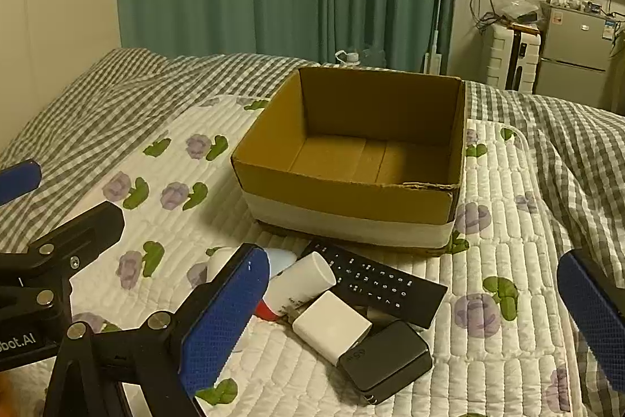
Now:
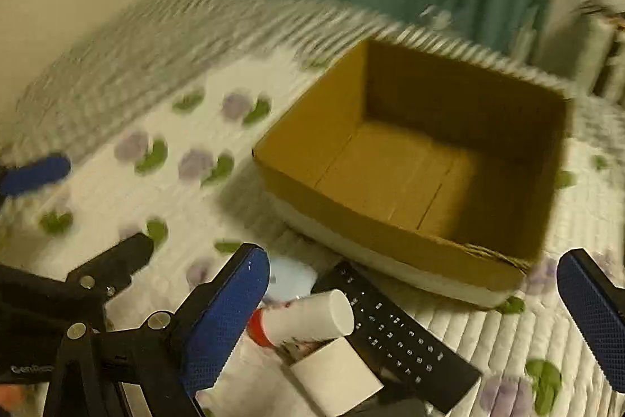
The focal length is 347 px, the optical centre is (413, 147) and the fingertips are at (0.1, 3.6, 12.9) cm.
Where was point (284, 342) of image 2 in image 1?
[283, 307]
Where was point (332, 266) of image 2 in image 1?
[306, 245]
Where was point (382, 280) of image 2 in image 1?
[349, 245]
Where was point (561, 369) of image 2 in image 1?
[513, 280]
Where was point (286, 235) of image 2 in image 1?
[264, 234]
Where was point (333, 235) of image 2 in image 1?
[303, 215]
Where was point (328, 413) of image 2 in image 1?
[333, 357]
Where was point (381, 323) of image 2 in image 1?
[357, 272]
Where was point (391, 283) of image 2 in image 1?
[357, 246]
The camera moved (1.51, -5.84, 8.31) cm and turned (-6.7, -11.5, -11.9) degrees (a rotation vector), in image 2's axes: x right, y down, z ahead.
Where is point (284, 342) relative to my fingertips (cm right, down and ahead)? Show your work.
Match in image 1: (283, 307)
Lens distortion: too large to triangulate
Estimated depth ~ 21.6 cm
Right of the camera ~ -9.6 cm
Down from the camera ~ 14.5 cm
From the fingertips = (right, down, depth) - fingertips = (-9.6, 14.5, 21.6) - (0.1, 3.6, 12.9) = (-9.7, 10.9, 8.7) cm
Would the fingertips close on that exact spot? no
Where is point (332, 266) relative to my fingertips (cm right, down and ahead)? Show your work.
Match in image 1: (306, 245)
Lens distortion: small
Corrected for the turn = (306, 245) rotated by (6.7, 11.5, 11.9) degrees = (367, 184)
Disparity in y = 184 - 266 = -82 px
Pixels from centre = 184 - 147 = 37 px
Depth = (focal length * move down - pixels from centre * move ahead) / disparity = (347 * (-5.84) - 37 * 8.31) / (-82) = (-2026.48 - 307.47) / (-82) = -2333.95 / (-82) = 28.5 cm
Right of the camera ~ -7.1 cm
Down from the camera ~ 10.3 cm
From the fingertips = (right, down, depth) - fingertips = (-7.1, 10.3, 28.5) - (0.1, 3.6, 12.9) = (-7.2, 6.7, 15.6) cm
Would the fingertips close on that exact spot? no
